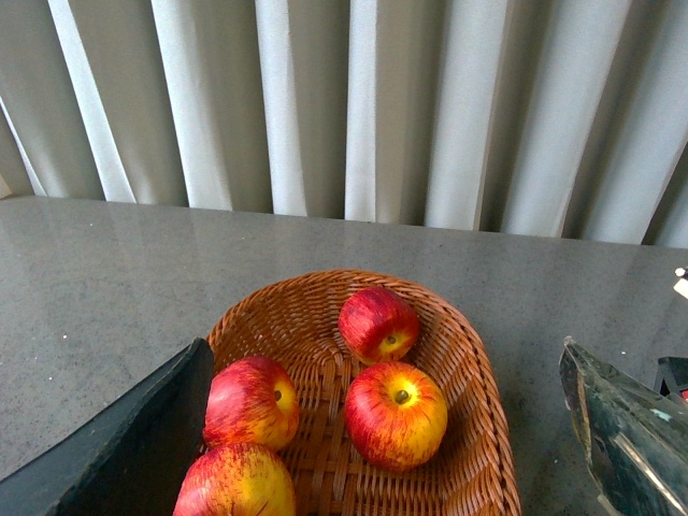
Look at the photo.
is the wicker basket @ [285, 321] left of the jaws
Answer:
Yep.
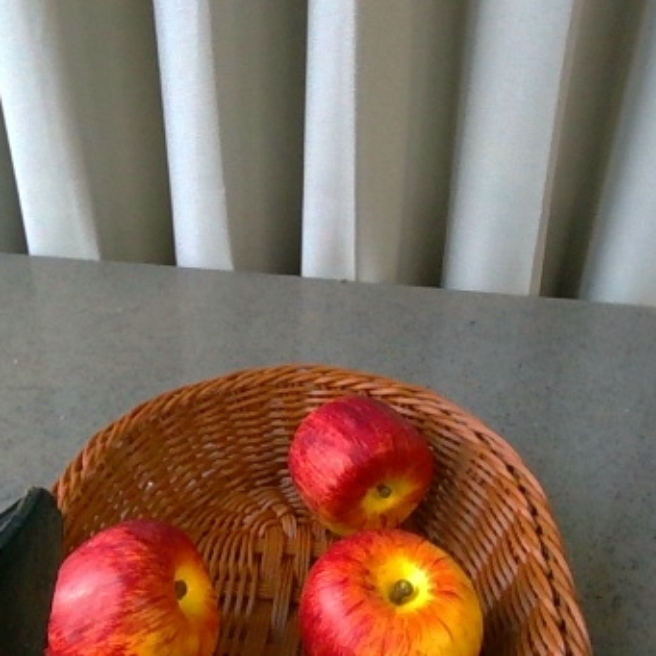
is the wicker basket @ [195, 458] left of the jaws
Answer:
Yep.
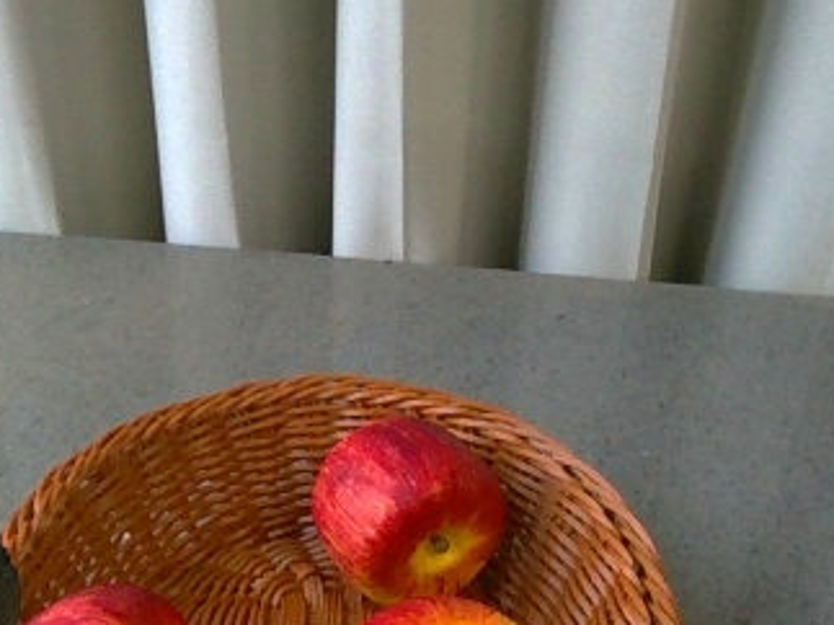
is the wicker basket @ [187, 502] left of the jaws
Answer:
Yep.
